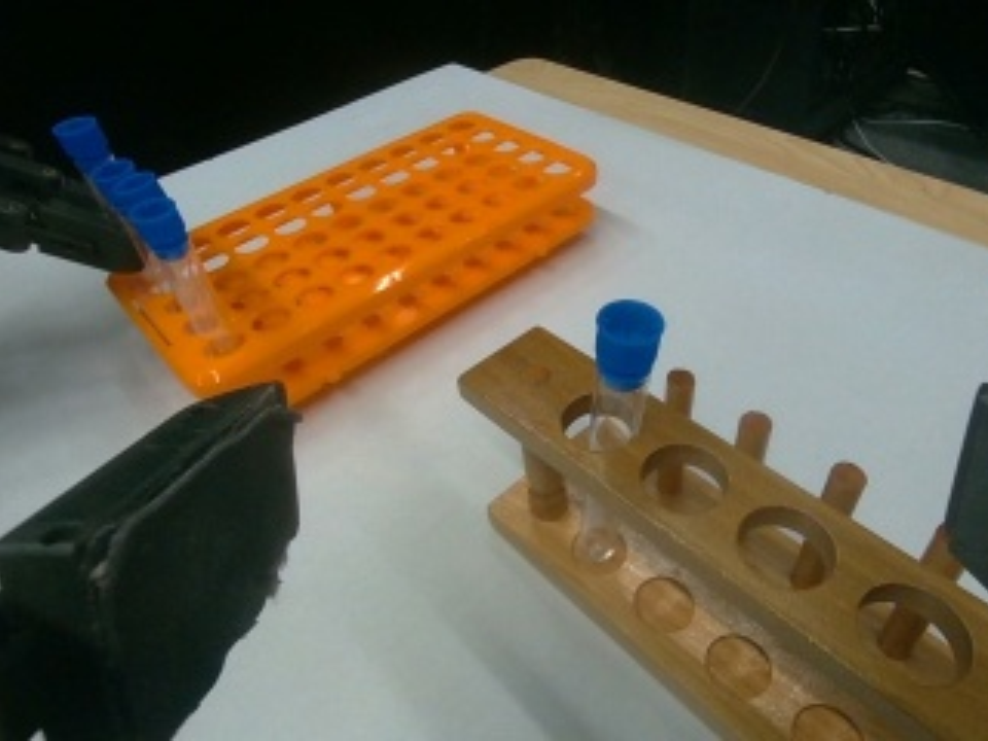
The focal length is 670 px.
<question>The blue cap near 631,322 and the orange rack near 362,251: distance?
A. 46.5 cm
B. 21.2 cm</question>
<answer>B.</answer>
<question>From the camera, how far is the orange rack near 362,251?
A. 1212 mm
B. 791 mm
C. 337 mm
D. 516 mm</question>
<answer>C.</answer>
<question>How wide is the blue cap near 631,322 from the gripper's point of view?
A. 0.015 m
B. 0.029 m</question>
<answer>A.</answer>
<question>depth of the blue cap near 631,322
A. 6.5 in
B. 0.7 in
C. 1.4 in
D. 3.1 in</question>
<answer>A.</answer>
